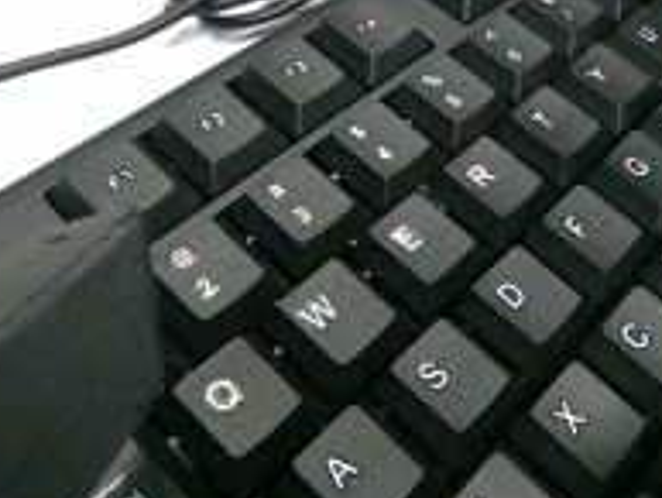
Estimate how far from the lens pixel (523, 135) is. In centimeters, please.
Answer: 13.7 cm
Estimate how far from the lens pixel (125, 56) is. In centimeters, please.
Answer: 17.3 cm
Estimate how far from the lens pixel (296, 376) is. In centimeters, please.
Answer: 11.6 cm
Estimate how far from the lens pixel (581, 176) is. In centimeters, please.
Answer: 13.7 cm
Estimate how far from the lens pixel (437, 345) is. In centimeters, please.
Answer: 11.4 cm
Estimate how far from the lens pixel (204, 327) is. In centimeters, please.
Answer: 11.6 cm
